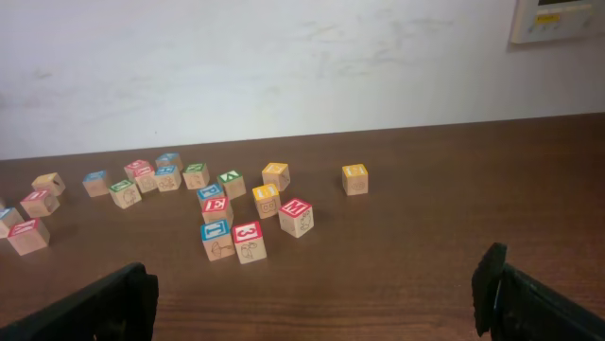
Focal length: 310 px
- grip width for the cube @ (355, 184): 36 mm
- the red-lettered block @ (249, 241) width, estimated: 30 mm
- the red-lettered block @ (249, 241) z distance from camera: 330 mm
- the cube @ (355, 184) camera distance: 424 mm
